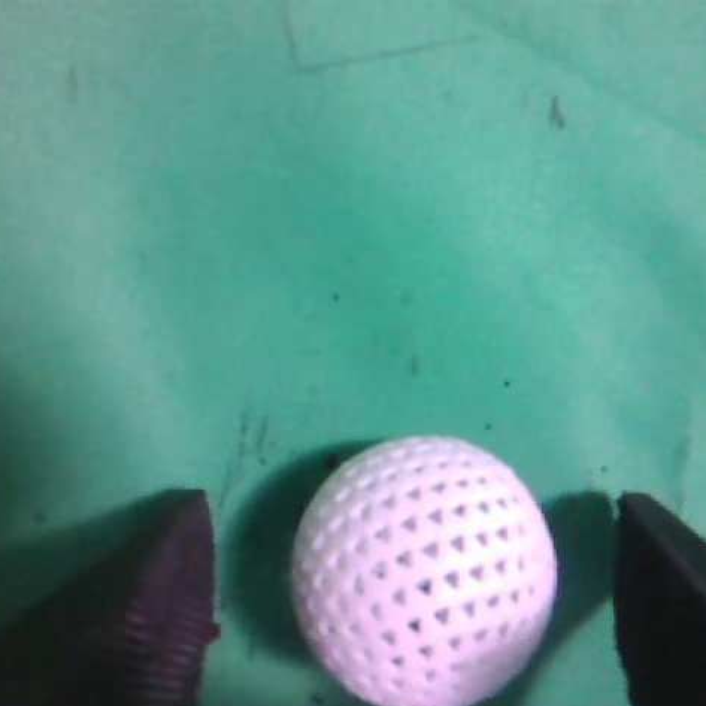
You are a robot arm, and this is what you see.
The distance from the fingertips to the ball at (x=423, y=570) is 0.020 metres.
